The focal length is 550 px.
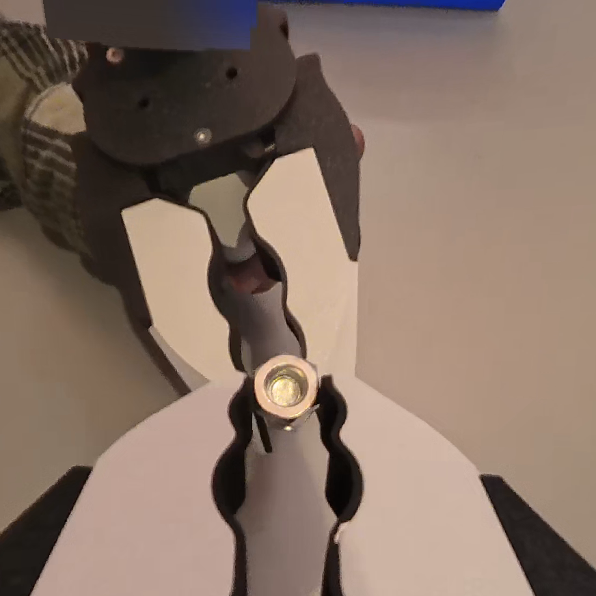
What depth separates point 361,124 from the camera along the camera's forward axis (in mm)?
407

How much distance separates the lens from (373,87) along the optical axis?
0.43 metres

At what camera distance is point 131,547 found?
73 millimetres

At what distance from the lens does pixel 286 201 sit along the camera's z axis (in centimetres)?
19.1

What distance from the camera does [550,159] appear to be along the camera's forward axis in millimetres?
405

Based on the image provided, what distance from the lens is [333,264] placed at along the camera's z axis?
183 mm

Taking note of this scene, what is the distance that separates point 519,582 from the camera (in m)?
0.07

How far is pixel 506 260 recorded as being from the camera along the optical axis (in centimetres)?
35.6
